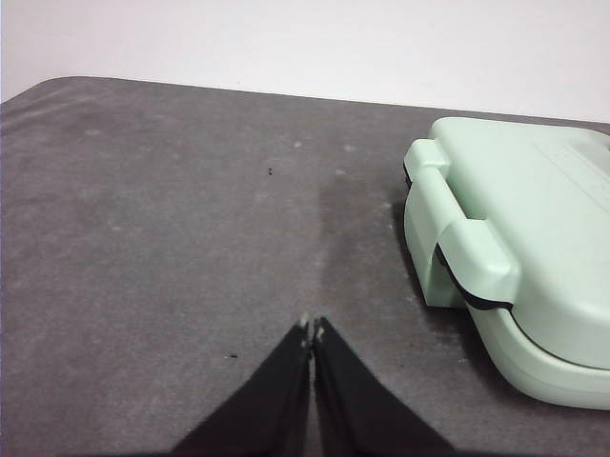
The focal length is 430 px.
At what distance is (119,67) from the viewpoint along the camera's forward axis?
2.177ft

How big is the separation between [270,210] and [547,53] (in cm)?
53.9

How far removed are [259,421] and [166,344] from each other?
0.205 m

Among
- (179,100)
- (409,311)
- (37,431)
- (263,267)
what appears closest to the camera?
(37,431)

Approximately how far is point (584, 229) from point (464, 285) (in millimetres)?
75

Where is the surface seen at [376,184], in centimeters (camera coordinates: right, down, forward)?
(6.7, -4.7, 45.7)

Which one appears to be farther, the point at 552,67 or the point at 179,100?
the point at 552,67

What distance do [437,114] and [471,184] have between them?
1.379ft

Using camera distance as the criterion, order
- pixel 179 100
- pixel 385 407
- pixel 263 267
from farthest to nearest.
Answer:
pixel 179 100 > pixel 263 267 > pixel 385 407

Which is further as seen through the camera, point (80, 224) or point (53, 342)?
point (80, 224)

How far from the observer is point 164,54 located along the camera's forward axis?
0.654m

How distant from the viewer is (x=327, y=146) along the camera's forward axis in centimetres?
53.0

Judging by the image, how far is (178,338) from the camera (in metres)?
0.263

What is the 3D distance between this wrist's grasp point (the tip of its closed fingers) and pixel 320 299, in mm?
181

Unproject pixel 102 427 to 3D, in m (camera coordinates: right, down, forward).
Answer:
(-0.103, 0.098, 0.214)

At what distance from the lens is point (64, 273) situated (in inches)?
11.84

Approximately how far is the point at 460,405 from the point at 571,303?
3.45 inches

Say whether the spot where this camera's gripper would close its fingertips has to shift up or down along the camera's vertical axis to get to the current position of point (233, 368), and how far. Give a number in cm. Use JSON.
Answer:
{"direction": "down", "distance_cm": 5.1}

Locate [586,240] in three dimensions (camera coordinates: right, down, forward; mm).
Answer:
(145, 6, 230)

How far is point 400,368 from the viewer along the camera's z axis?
26.0cm

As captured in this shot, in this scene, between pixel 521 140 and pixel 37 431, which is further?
pixel 521 140

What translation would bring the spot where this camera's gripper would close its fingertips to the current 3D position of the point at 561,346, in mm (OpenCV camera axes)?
(114, 24, 77)

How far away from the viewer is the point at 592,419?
0.793 feet

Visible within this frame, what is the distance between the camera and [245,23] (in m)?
0.632

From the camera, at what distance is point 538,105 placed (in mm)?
705

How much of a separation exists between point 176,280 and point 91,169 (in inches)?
7.64

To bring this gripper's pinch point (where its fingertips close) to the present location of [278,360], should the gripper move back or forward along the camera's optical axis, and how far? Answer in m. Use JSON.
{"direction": "back", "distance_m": 0.028}
